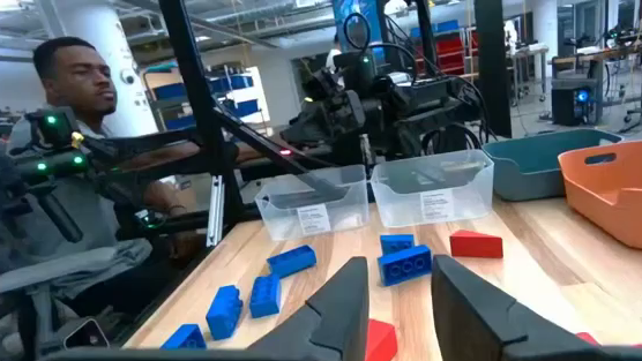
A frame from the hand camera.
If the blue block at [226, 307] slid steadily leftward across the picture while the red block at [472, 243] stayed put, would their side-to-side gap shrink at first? no
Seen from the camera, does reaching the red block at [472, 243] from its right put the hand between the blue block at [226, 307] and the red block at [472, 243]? no
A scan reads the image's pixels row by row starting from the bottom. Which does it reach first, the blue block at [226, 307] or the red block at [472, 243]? the blue block
